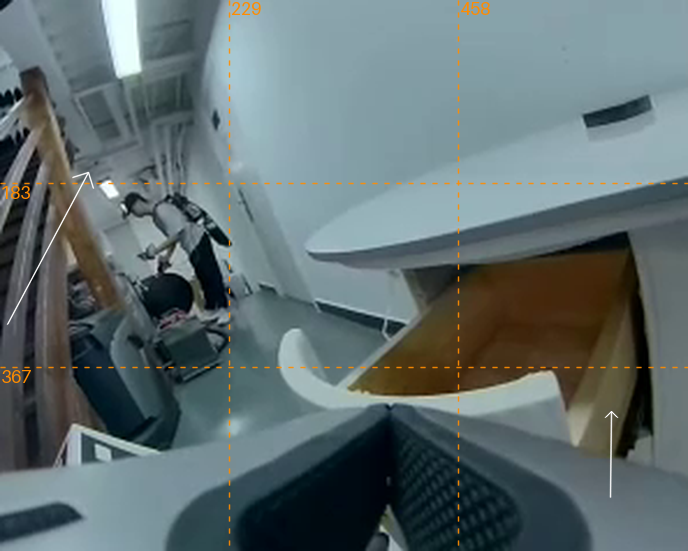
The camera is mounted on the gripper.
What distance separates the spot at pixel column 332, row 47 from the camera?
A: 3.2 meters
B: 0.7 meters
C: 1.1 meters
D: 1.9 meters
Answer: C
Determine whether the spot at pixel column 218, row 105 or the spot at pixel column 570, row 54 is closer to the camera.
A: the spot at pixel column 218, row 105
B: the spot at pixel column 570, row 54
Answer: B
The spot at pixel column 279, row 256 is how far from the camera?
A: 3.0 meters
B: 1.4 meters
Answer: A
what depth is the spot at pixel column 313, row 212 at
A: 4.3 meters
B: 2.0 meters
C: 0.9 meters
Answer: B
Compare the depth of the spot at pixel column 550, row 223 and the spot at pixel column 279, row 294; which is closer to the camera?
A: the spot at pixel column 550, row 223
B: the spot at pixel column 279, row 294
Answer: A
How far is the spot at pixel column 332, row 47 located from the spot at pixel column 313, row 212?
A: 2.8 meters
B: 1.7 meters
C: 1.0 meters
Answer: C
